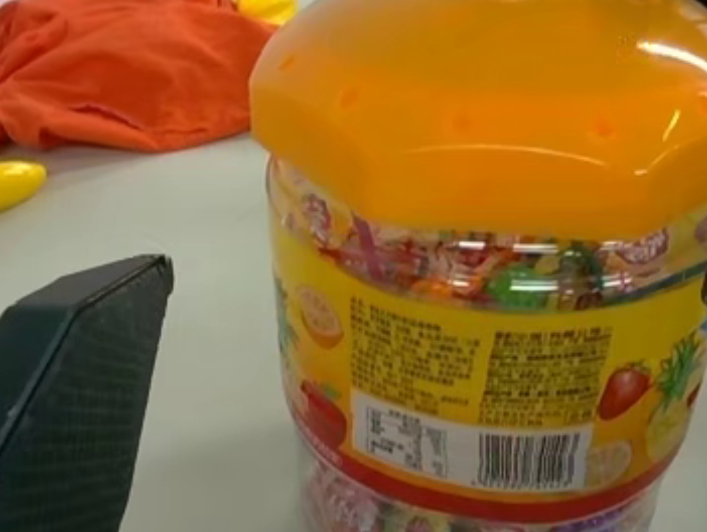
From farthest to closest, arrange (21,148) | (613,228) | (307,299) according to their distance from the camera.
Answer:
(21,148) > (307,299) > (613,228)

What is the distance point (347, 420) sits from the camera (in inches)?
8.13

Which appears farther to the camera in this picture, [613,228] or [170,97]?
[170,97]

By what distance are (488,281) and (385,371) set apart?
0.038 metres

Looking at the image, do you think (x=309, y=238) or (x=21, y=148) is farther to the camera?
(x=21, y=148)

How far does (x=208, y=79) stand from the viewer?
644 mm

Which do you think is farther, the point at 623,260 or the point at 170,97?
the point at 170,97

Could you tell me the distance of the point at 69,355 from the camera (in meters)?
0.071

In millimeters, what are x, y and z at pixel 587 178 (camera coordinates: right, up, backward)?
(43, 16, -147)

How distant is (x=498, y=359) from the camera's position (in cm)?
17.3

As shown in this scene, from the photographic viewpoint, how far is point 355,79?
0.165 m

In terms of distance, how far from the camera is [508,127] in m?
0.149

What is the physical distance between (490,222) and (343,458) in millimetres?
91

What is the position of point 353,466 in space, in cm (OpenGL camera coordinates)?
(0.0, -5.3, -21.4)

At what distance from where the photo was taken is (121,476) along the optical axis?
0.086 m

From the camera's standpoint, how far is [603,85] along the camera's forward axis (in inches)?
5.99

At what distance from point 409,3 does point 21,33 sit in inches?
25.55

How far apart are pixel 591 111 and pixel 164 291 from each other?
0.291 ft

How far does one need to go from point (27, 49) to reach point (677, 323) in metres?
0.645

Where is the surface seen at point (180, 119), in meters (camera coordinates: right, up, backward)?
(-0.134, 0.113, -0.617)

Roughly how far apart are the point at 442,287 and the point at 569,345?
30 millimetres

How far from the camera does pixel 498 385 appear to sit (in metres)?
0.177

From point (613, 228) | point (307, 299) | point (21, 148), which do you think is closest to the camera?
point (613, 228)
